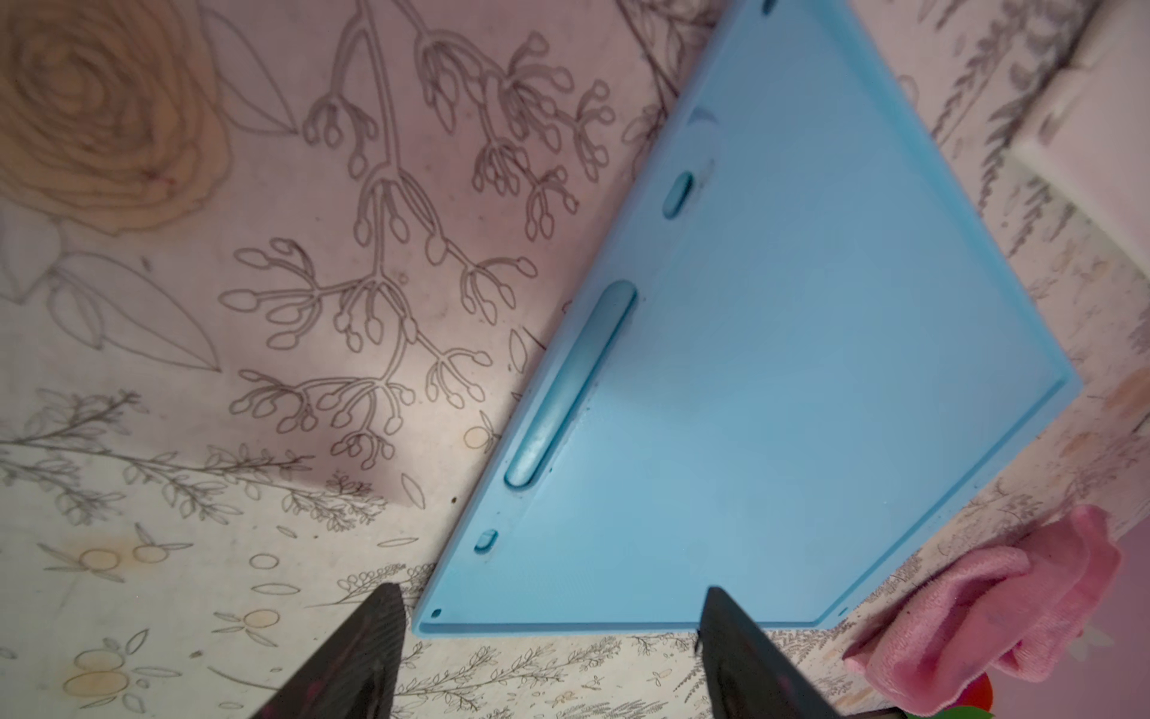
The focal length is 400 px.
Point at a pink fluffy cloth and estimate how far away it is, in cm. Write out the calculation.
Position in the image: (1000, 612)
Endpoints: (962, 556), (1011, 674)
Apparent span = sqrt((1011 - 962)^2 + (674 - 556)^2) = 128 px
Real span: about 9.6 cm
Distance from the camera = focal length * real span / apparent span = 400 * 9.6 / 128 = 30.0 cm
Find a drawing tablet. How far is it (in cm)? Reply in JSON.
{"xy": [804, 365], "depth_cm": 13.5}
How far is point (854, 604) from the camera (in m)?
0.267
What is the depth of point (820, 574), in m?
0.225
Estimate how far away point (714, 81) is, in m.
0.084
